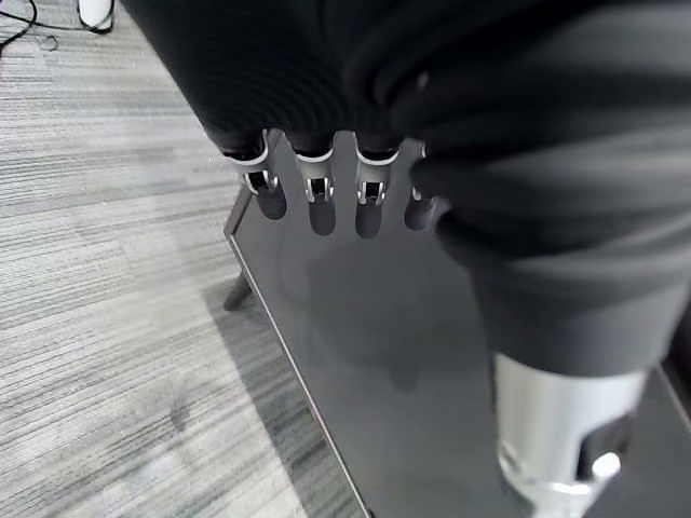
1. At what distance from the camera does the point at (366, 428) appear (cm)? Number only.
35
2. For this image, is the camera closer to the point at (103, 351) or not, when compared with the point at (105, 204)?
yes
3. What distance separates the point at (140, 355) from the camera (cm)? Number only.
51
4. Are the camera and the point at (252, 478) separated by more than 20cm?
yes
5. I'd like the distance from the camera to the point at (308, 476). In cm, please. Number only.
57
6. what is distance between the point at (308, 476) and the point at (105, 204)
In cm, please. Number only.
57
7. For this image, determine the depth of the point at (233, 458). In cm, please. Number only.
52
